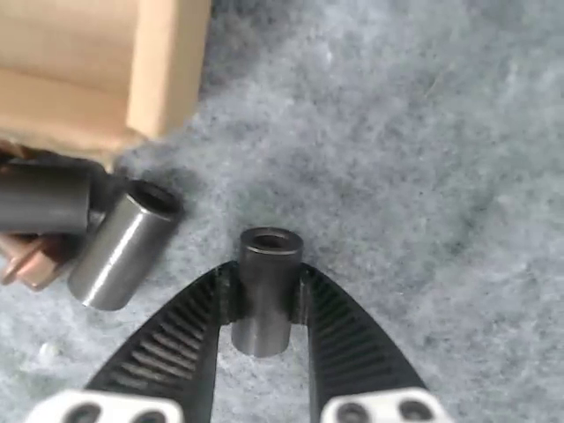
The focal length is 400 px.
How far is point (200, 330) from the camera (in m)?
0.096
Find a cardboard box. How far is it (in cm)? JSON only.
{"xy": [163, 76], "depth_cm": 6.3}
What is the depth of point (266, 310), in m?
0.112
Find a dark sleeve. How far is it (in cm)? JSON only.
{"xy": [265, 285], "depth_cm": 10.9}
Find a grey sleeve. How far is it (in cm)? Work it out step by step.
Location: (123, 250)
Edges: (85, 305), (164, 190)
Size in pixels = √((164 − 85)² + (305 − 190)²) = 140 px
Real size ≈ 3.7 cm
Distance = focal length × real size / size in pixels = 400 × 3.7 / 140 = 10.6 cm
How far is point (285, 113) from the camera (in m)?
0.110
